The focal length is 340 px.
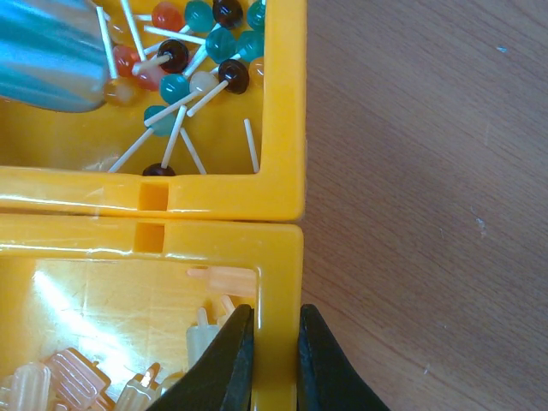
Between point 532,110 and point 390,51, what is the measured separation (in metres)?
0.07

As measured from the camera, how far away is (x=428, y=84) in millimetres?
157

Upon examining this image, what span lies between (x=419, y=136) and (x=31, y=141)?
0.607ft

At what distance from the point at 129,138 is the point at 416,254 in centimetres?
14.2

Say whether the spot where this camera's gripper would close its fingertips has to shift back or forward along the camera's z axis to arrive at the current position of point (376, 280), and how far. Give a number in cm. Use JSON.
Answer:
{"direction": "forward", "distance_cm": 5.2}

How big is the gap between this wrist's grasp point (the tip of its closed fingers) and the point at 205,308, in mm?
60

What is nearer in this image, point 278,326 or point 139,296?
point 278,326

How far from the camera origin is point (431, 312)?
144 millimetres

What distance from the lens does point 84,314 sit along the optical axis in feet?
0.49

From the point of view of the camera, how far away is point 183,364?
14.4 cm

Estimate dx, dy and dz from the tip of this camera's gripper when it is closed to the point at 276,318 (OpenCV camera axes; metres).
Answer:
(-0.001, -0.009, -0.021)

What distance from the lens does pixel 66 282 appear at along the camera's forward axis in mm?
151

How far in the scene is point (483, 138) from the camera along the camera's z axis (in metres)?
0.15

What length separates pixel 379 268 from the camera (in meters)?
0.15

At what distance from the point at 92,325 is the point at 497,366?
0.18 meters

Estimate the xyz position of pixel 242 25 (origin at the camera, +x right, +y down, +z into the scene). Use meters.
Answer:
(-0.015, -0.085, 0.158)

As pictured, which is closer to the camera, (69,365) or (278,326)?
(278,326)

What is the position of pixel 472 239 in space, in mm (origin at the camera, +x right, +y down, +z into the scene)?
(87, 15, 147)

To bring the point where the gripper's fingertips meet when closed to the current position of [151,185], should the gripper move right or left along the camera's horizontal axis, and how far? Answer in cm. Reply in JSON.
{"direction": "left", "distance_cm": 3.0}

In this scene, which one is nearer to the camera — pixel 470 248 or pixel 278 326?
pixel 278 326

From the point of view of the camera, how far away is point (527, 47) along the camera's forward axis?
0.514 ft

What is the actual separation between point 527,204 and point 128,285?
0.595 ft

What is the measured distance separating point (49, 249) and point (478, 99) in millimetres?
177

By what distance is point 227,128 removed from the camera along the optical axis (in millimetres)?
155

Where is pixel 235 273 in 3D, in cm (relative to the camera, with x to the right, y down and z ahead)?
(-1.6, 2.9, 13.9)
